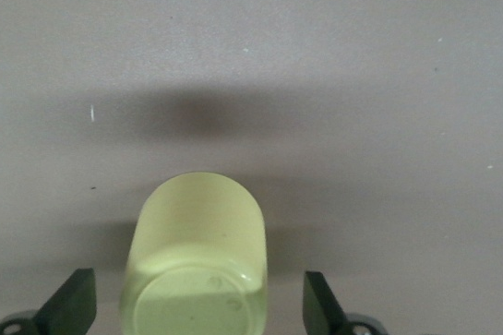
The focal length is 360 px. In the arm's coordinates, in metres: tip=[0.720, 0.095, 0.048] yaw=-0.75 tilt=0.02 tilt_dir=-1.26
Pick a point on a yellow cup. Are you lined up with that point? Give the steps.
Yellow cup: pixel (194, 300)
Where the gripper would land: (203, 280)
Offset right in the image ≈ -0.002 m
Offset up in the image ≈ 0.010 m, after correcting for the viewing angle (in raw pixels, the point is below the landing spot)
Image right, in the arm's axes = (cos(yaw), sin(yaw)) = (cos(-0.75), sin(-0.75)) = (0.732, -0.682)
Image up, in the arm's axes = (-sin(yaw), cos(yaw)) = (0.682, 0.732)
Move = offset right * image right + offset up * image up = -0.002 * (0.732, -0.682) + 0.010 * (0.682, 0.732) = (0.005, 0.009) m
New position = tip + move = (0.720, 0.095) + (0.005, 0.009) = (0.725, 0.104) m
Distance to move = sqrt(0.005^2 + 0.009^2) = 0.010 m
Lined up (within 0.02 m)? 0.010 < 0.02, so yes
